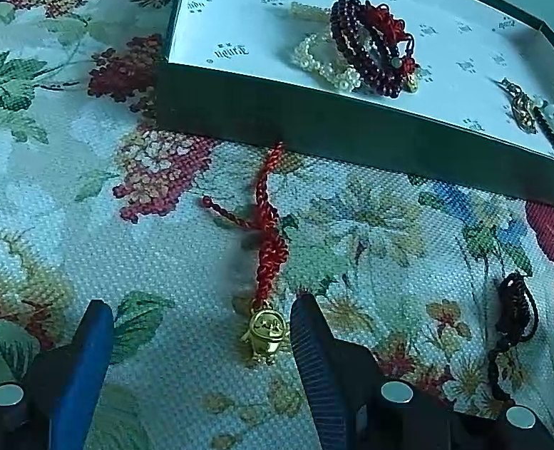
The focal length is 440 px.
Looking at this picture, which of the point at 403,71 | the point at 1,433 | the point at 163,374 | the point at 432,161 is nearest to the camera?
the point at 1,433

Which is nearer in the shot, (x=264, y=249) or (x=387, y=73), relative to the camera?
(x=264, y=249)

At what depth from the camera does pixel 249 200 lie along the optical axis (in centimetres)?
17.2

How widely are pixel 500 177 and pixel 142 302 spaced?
0.183m

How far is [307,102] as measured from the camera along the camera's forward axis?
0.543 ft

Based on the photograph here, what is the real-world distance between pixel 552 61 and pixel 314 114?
31.6cm

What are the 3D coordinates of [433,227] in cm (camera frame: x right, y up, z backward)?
(7.2, -0.2, -19.2)

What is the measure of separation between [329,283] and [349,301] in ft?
0.033

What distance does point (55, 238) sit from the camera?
0.455 feet

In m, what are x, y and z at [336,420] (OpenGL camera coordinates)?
(0.013, -0.039, -0.082)

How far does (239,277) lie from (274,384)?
0.040 meters

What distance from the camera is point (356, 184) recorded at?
7.61 inches

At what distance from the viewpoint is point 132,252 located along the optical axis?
0.477ft

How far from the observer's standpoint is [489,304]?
17.8 cm

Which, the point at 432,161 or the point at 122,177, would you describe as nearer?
the point at 122,177

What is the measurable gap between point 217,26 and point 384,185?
0.130m

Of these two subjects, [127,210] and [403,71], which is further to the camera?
[403,71]

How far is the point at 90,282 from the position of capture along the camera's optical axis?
135mm

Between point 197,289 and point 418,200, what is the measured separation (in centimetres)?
11.3

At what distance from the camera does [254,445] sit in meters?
0.123

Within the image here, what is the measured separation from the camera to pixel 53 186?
149 mm

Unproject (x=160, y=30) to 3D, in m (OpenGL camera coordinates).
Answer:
(-0.062, 0.108, -0.218)

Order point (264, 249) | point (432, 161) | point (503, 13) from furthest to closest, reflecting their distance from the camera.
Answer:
point (503, 13)
point (432, 161)
point (264, 249)
